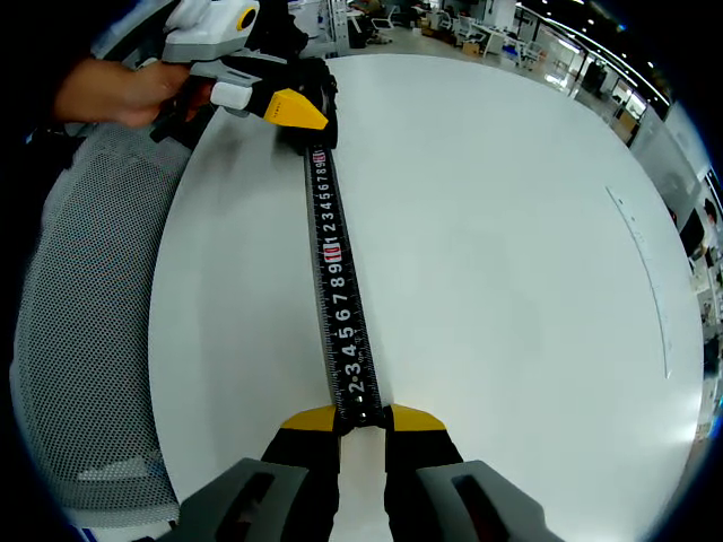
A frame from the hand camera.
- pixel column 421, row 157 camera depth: 182 mm
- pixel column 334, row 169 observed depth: 160 mm
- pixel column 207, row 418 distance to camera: 124 mm
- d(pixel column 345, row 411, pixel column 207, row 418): 109 mm
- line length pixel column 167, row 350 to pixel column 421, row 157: 269 mm
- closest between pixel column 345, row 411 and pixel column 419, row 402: pixel column 345, row 411
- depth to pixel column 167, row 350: 140 mm
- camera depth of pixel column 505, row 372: 126 mm
